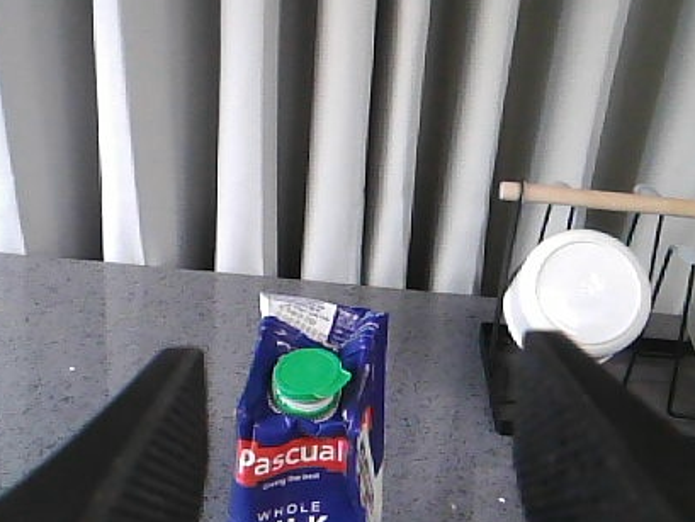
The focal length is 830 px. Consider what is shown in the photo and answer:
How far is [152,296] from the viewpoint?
2.493 ft

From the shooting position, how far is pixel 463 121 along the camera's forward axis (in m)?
0.721

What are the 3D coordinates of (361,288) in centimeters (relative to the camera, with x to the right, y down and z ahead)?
(1.3, 2.6, 79.9)

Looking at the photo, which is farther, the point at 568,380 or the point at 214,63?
the point at 214,63

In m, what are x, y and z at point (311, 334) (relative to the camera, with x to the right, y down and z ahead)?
(-0.017, 0.034, 0.398)

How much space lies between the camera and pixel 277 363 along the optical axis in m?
0.379

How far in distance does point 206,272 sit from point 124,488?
72.5 cm

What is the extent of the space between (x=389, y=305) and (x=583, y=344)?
0.834ft

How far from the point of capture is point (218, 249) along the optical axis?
81.1 cm

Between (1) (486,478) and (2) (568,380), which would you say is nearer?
(2) (568,380)

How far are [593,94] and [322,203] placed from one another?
0.859 feet

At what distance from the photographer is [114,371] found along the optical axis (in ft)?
2.196

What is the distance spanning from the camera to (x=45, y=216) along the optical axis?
0.803 m

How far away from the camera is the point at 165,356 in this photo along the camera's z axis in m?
0.109

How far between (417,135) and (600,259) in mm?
238

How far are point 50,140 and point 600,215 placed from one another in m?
0.497

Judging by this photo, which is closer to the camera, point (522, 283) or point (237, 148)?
point (522, 283)

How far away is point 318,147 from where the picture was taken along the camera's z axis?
0.747m

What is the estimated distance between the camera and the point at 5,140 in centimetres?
74.8

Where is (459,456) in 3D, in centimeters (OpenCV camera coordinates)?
(8.1, 14.0, 61.4)

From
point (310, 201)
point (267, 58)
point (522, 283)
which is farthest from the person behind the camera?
point (310, 201)

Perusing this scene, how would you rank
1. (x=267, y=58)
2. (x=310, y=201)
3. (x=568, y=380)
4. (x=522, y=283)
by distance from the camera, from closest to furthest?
(x=568, y=380) < (x=522, y=283) < (x=267, y=58) < (x=310, y=201)

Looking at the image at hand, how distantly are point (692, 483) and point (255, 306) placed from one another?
0.690 metres
